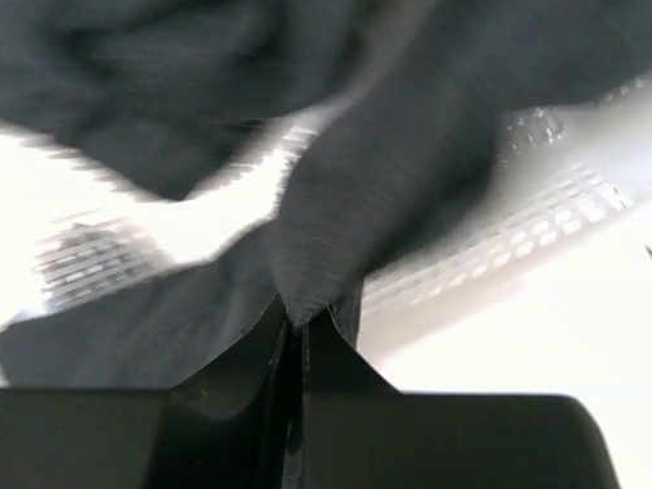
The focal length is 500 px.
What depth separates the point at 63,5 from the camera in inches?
10.69

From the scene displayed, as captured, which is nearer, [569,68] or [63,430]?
[63,430]

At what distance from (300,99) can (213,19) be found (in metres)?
0.061

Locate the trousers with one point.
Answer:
[348, 167]

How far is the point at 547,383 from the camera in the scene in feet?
1.049

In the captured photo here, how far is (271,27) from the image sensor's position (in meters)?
0.264

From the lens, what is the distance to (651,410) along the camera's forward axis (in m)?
0.305

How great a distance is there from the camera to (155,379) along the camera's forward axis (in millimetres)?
274

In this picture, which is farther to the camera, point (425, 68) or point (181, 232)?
point (181, 232)

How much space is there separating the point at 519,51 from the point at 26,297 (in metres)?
0.428

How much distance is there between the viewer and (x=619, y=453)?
31.5cm

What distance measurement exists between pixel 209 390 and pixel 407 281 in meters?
0.261

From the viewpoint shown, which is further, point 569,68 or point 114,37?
point 114,37

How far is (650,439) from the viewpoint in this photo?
0.308 m

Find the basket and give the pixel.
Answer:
(579, 199)

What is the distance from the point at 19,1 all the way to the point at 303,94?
168mm

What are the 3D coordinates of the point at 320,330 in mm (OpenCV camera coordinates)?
(-1, 18, 106)

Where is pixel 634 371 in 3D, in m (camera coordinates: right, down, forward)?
(0.187, 0.077, 0.304)

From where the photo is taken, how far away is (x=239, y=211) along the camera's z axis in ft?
1.147
